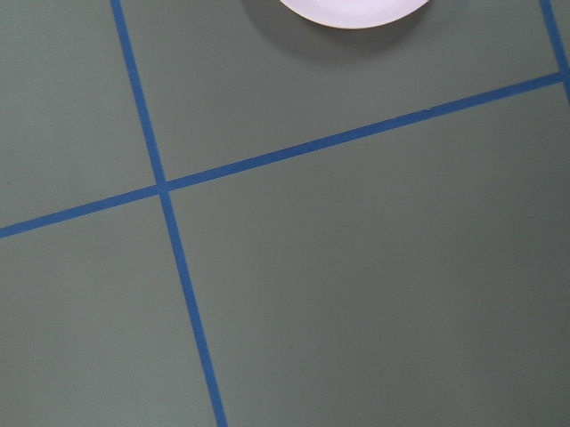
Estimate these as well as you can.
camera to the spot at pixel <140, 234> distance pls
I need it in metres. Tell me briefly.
Estimated at 0.413m.
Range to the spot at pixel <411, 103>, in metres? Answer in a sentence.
The camera is 0.401m from the spot at pixel <411, 103>.
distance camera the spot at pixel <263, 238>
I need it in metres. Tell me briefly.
Roughly 0.408m from the viewpoint.
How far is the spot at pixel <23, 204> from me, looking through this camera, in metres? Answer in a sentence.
It's 0.420m away.
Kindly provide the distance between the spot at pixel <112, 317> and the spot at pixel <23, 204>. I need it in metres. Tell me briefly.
0.147m
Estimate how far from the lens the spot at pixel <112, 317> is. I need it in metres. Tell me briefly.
Roughly 0.414m from the viewpoint.
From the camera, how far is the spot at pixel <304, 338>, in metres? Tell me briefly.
0.405m, roughly.
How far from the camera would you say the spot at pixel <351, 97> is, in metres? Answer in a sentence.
The depth is 0.404m.
